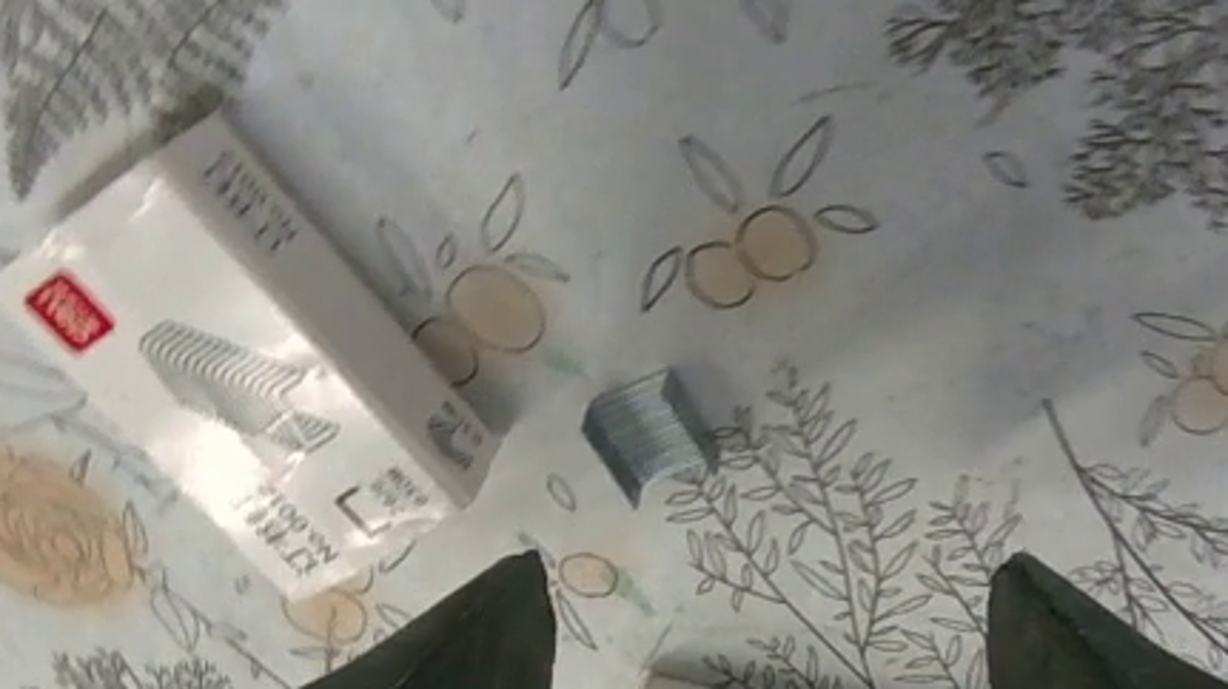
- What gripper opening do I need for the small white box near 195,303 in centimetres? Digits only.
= 3.4
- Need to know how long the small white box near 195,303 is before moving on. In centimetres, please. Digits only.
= 5.2
